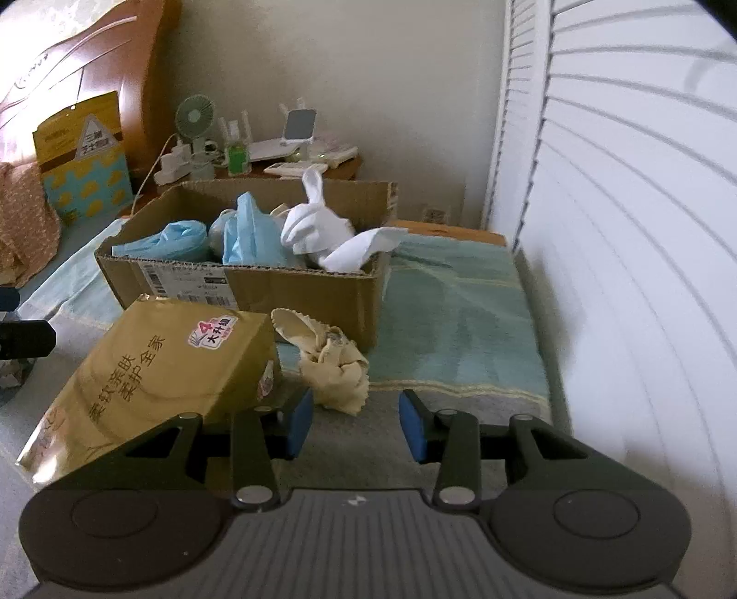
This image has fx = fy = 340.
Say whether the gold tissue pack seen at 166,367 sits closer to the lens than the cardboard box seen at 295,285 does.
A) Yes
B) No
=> A
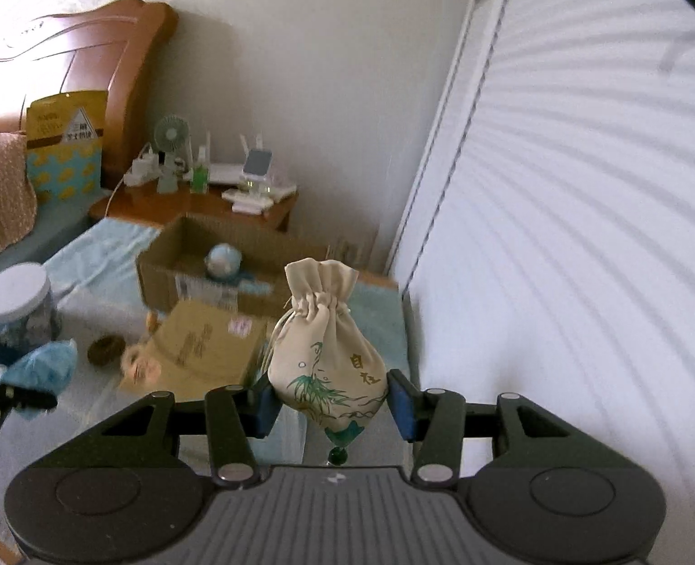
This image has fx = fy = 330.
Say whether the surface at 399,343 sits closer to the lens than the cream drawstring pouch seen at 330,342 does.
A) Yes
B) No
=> B
